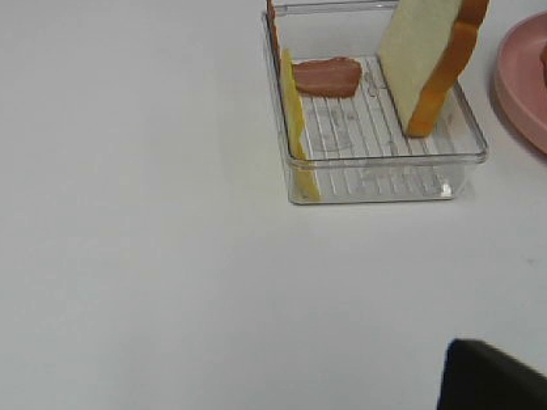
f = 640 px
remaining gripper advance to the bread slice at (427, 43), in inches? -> Approx. 15.2 inches.
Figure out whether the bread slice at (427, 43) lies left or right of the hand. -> Right.
